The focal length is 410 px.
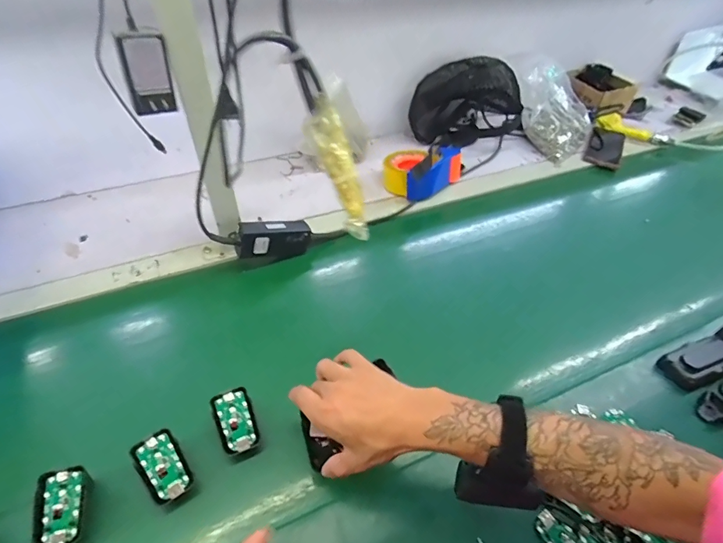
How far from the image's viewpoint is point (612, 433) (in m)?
0.33

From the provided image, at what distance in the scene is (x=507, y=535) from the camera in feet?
1.41

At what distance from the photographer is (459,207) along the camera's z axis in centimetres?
107.3

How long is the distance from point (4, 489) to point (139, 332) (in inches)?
9.01

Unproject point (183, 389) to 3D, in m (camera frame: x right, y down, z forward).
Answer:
(-0.277, 0.184, 0.643)

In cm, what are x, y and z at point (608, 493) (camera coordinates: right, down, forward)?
(18.8, 16.9, 31.4)

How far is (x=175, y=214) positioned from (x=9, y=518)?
1.581 ft

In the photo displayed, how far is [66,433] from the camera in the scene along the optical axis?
54.3 cm

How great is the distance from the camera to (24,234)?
2.283 feet

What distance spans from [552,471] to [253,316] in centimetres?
50.3

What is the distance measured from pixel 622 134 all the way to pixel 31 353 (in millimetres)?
1285

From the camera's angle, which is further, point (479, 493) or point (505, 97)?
point (505, 97)

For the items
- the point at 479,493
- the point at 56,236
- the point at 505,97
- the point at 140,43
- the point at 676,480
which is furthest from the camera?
the point at 505,97

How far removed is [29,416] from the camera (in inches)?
20.70

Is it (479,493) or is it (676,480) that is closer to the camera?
(676,480)

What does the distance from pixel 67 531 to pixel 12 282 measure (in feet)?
1.35

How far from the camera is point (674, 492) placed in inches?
11.63

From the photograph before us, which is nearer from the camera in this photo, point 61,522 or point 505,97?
point 61,522

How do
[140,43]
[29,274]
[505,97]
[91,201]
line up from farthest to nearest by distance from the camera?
[505,97] → [91,201] → [29,274] → [140,43]

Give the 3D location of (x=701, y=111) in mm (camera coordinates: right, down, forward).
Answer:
(986, -463, 1195)

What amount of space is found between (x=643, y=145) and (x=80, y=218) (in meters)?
1.24

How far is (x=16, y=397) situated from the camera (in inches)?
20.67

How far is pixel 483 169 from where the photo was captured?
1006mm
